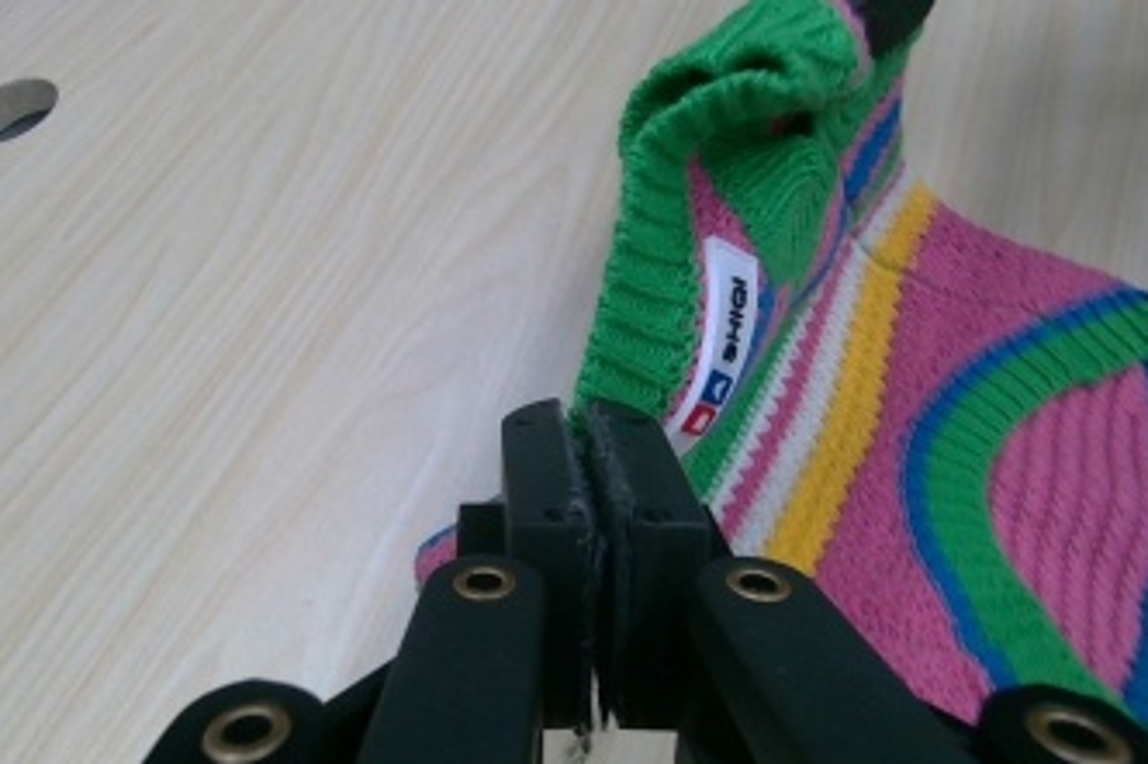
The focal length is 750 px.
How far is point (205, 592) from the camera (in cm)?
22.2
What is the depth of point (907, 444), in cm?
21.2
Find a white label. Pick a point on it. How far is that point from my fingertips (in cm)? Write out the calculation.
Where the fingertips would meet: at (572, 465), depth ≈ 11.4 cm
White label: at (731, 316), depth ≈ 11.1 cm
Forward = object depth - fingertip depth = 11.1 - 11.4 = -0.3 cm
Right of the fingertips ≈ 2.3 cm
Down from the fingertips ≈ -2.2 cm
Straight-line distance = sqrt(forward^2 + right^2 + down^2) = sqrt((-0.3)^2 + 2.3^2 + (-2.2)^2) = 3.2 cm
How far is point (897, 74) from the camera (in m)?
0.157
